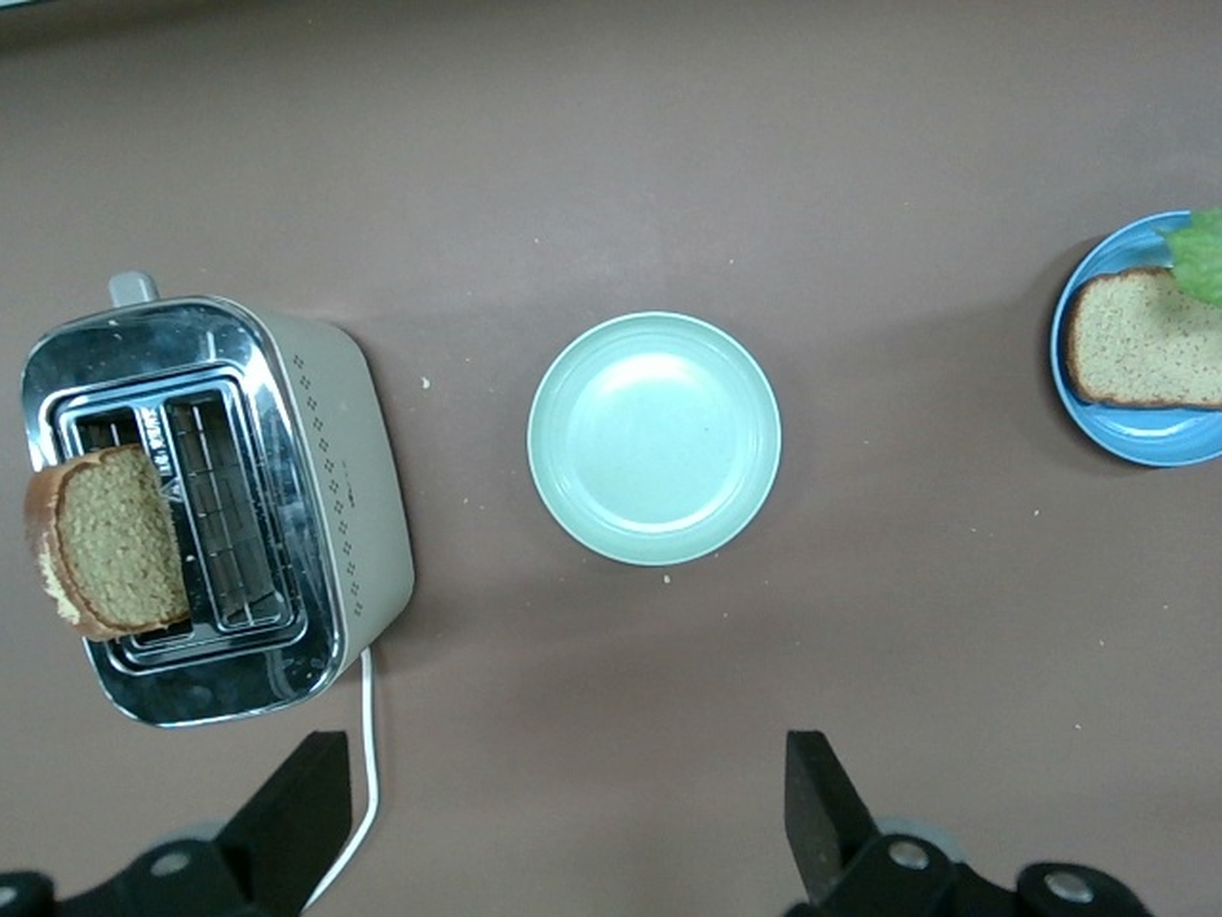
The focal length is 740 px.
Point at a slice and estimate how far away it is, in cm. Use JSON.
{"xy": [100, 530], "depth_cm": 40.1}
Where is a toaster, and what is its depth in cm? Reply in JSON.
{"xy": [252, 411], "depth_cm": 41.8}
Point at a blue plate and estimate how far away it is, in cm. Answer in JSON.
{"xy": [1165, 438], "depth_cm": 59.7}
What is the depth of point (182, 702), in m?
0.436
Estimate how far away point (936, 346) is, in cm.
60.0
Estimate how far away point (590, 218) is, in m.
0.588
